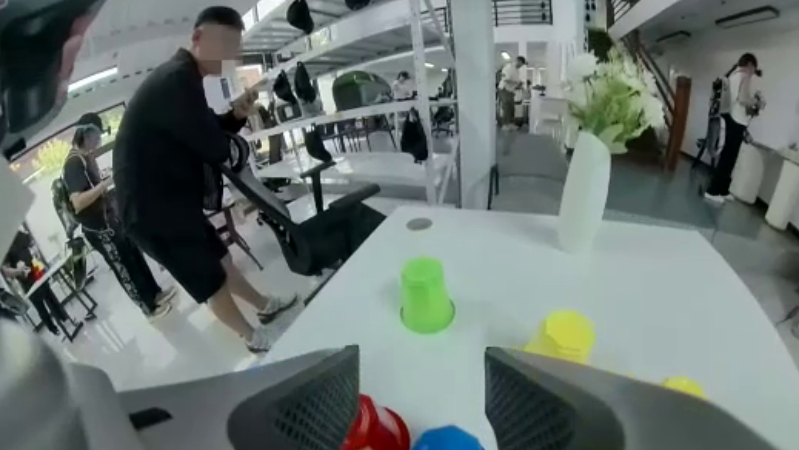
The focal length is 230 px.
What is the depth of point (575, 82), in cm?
26.6
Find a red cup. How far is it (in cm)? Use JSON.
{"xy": [371, 438], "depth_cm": 13.0}
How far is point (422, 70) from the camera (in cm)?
97.8
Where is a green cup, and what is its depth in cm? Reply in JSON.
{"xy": [424, 293], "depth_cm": 25.8}
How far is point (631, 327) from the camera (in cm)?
23.7
